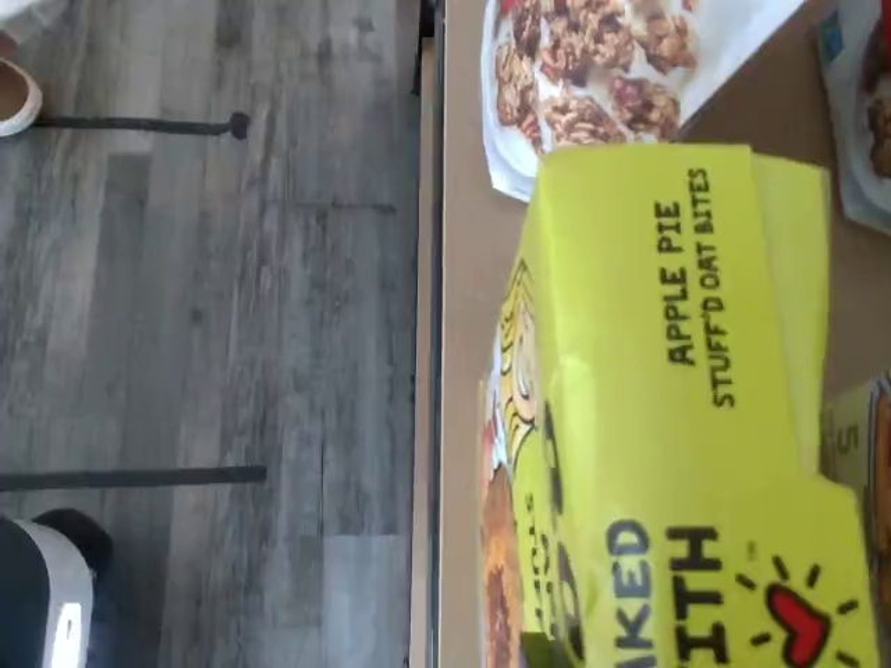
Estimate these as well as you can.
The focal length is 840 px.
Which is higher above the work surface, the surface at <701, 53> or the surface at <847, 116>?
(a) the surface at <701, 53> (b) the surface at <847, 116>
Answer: a
